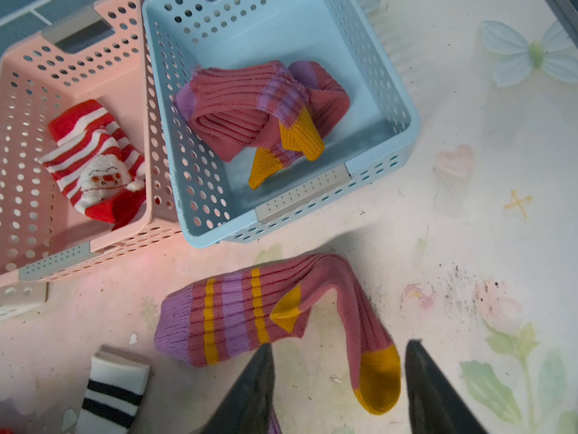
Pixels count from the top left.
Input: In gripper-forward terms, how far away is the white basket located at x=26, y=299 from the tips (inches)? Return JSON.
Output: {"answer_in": 7.1}
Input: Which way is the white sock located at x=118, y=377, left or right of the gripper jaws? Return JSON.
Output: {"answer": "left"}
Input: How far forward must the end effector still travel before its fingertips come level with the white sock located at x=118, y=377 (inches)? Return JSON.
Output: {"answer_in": 4.8}
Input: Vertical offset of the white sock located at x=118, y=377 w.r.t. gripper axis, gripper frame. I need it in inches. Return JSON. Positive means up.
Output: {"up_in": -8.3}
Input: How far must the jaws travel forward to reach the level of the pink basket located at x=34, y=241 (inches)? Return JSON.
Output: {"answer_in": 8.2}
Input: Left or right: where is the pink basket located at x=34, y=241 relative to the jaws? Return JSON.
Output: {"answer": "left"}
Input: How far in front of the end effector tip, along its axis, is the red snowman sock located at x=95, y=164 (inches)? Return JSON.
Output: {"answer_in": 8.9}
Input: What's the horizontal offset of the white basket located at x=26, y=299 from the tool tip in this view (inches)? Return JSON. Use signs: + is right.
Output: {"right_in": -14.3}
